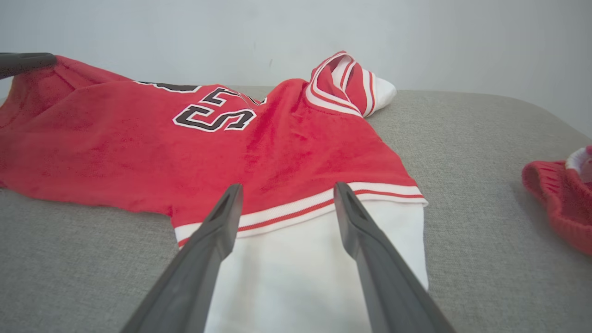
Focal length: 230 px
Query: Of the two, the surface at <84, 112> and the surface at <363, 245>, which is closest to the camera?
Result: surface at <363, 245>
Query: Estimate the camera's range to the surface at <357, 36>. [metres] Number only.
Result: 0.459
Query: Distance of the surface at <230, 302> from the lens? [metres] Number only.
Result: 0.120
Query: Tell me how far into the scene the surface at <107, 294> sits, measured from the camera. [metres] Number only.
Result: 0.125
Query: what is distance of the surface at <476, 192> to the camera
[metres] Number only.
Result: 0.171
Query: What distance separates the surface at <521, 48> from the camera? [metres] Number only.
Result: 0.425
